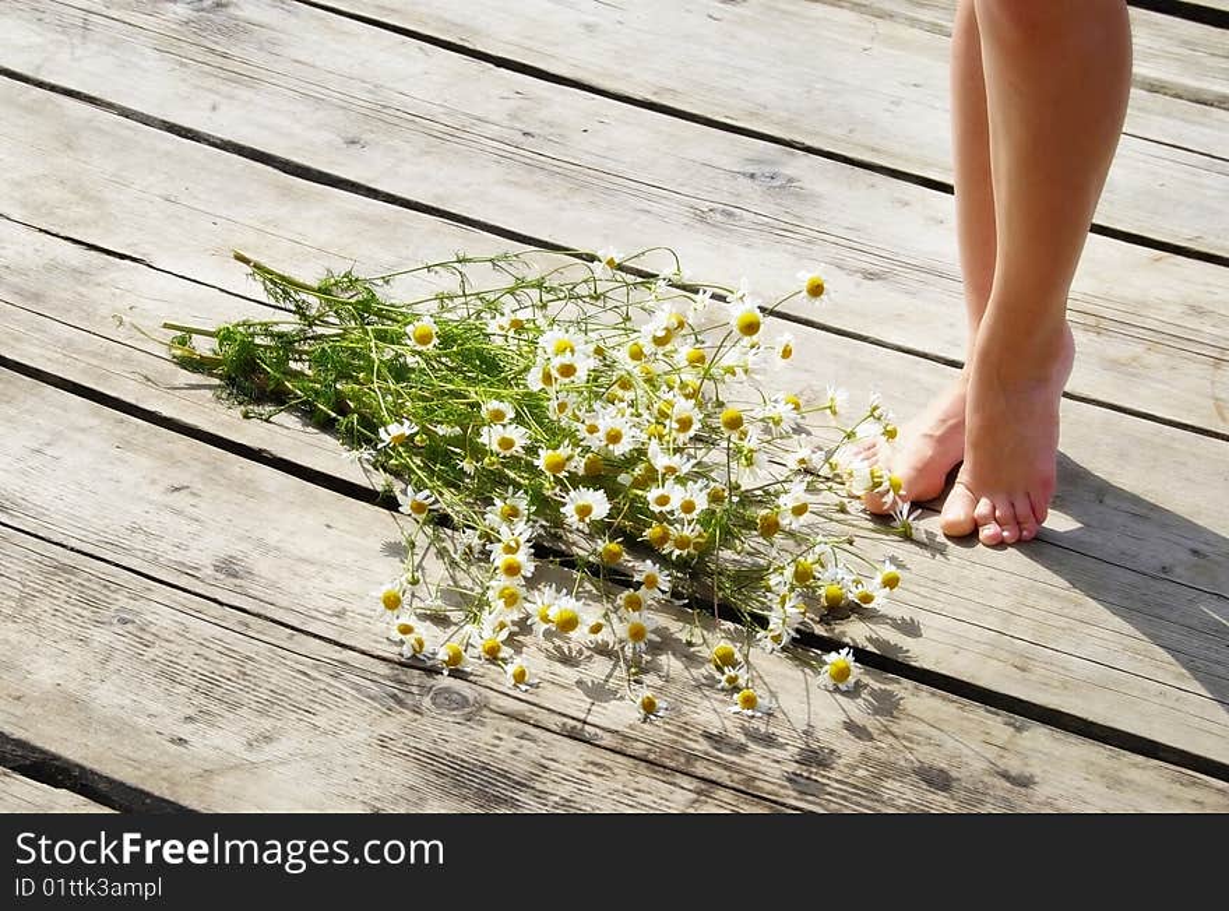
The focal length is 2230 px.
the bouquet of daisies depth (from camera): 1.59 m
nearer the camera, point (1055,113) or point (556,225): point (1055,113)
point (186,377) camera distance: 1.78 m
